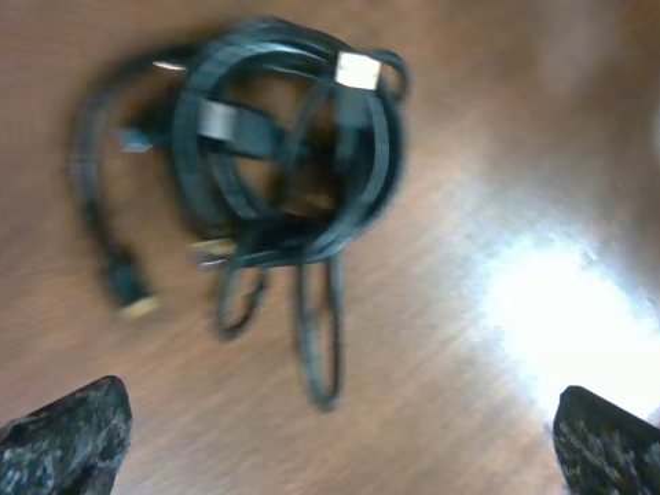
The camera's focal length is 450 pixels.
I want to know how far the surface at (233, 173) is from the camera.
7.5 inches
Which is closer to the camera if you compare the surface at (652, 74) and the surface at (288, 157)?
the surface at (288, 157)
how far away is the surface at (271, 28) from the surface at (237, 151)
2.1 inches
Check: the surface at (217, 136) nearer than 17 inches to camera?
yes
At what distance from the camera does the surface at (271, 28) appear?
7.4 inches
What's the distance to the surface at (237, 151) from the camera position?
7.4 inches
